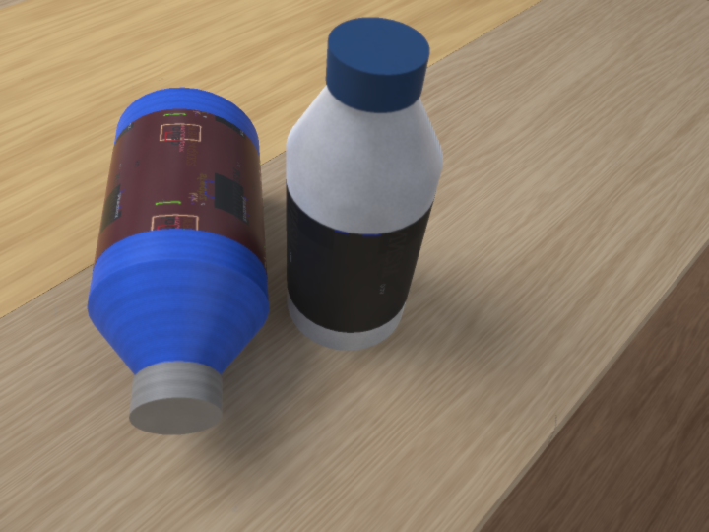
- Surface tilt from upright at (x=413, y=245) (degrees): 1
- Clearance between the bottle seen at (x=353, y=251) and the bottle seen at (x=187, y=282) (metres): 0.008
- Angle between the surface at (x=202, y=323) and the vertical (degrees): 45
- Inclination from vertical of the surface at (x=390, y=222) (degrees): 0
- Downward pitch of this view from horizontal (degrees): 52
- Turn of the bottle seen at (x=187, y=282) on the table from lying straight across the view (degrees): 82
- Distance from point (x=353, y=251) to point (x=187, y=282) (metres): 0.057
